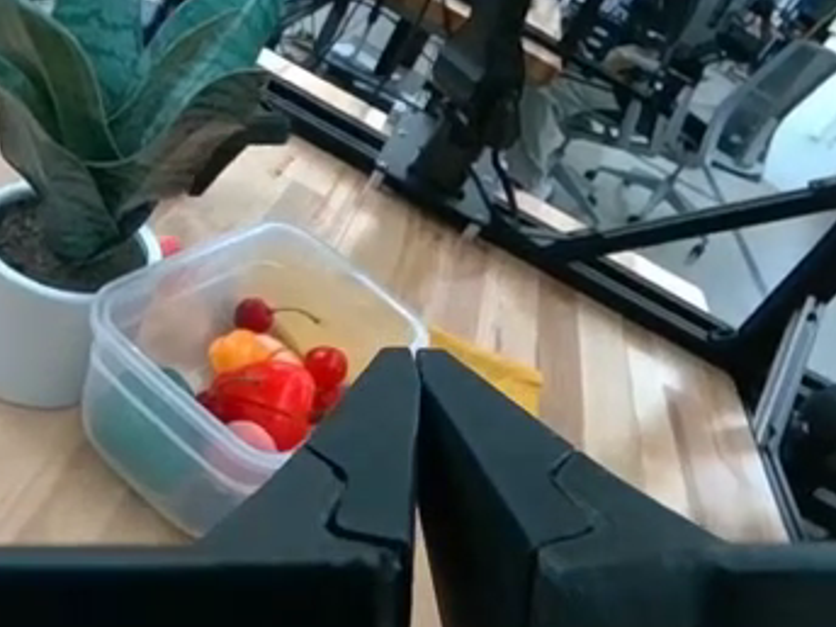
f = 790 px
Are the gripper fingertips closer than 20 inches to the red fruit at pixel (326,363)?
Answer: Yes
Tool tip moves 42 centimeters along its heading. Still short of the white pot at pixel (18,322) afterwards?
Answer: No
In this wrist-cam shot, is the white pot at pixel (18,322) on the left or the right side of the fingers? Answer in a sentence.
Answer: For alignment with the white pot at pixel (18,322), the direction of travel is left.
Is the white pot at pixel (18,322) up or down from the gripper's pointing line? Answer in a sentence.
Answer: In gripper coordinates, the vertical direction toward the white pot at pixel (18,322) is down.
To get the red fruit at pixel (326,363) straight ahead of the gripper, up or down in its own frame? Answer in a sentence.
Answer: In the end effector's frame, the vertical direction toward the red fruit at pixel (326,363) is down.
